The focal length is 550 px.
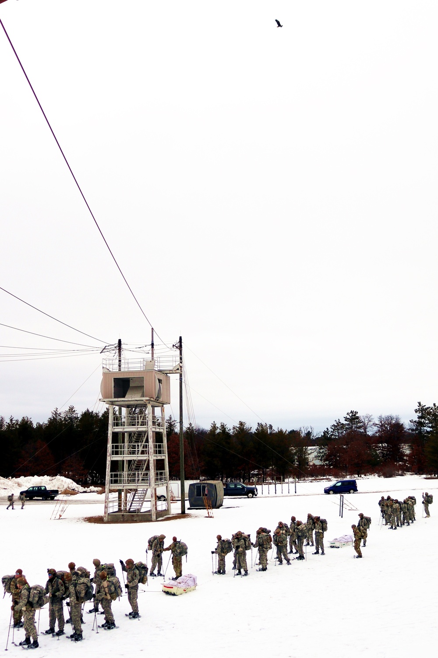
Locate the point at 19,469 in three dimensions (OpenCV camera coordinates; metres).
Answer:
(-28.49, 20.01, 78.38)

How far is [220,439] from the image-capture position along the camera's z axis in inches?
3130

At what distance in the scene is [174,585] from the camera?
667 inches

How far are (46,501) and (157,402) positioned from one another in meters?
20.9

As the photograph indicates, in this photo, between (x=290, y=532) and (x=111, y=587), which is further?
(x=290, y=532)

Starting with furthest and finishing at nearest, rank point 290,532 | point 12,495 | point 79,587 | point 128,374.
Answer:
point 12,495 → point 128,374 → point 290,532 → point 79,587

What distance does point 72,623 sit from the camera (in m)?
13.4

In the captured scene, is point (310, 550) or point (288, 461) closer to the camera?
point (310, 550)

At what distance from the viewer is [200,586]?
17859 millimetres

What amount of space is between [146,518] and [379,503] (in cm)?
1518

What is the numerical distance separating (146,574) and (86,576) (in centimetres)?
311

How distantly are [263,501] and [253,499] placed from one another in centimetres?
280

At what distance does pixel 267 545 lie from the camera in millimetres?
19641

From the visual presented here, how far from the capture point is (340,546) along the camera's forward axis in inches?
935

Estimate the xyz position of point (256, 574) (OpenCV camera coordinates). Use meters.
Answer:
(1.34, 8.66, 19.44)

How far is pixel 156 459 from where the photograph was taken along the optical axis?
39844 mm

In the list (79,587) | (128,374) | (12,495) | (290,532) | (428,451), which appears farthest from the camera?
(428,451)

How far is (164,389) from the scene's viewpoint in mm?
41219

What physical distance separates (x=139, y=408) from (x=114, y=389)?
10.1 ft

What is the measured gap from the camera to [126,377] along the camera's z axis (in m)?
39.1

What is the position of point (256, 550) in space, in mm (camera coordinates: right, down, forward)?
(1662, 9806, 24406)

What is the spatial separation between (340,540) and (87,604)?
11.7m

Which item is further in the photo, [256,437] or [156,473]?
[256,437]
